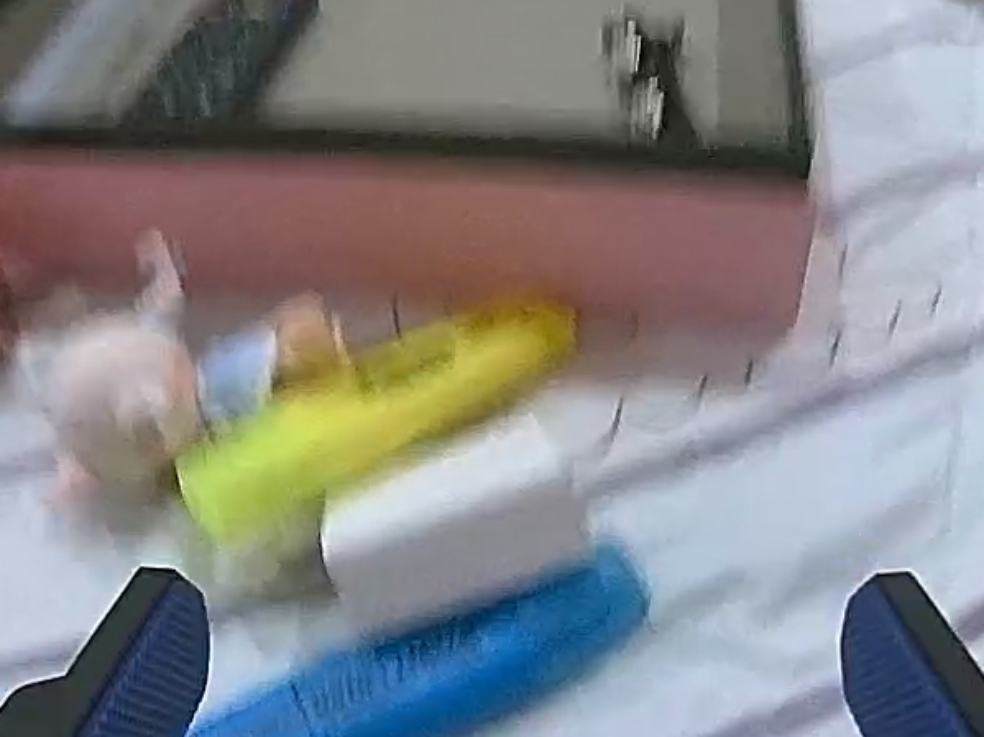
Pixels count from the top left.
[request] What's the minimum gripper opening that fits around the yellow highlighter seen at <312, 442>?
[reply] It's about 0.024 meters across.
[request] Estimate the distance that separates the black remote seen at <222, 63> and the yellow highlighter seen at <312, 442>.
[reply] Looks like 0.170 meters.
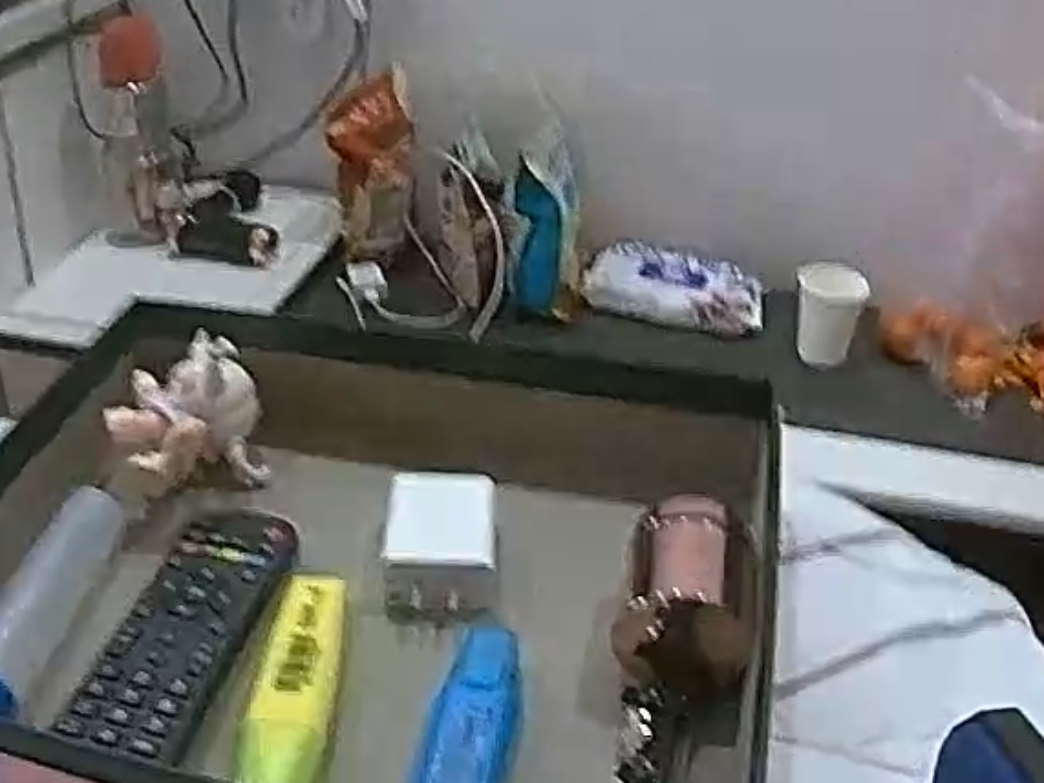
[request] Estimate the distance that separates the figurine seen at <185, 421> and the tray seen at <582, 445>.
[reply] Looks like 0.158 meters.
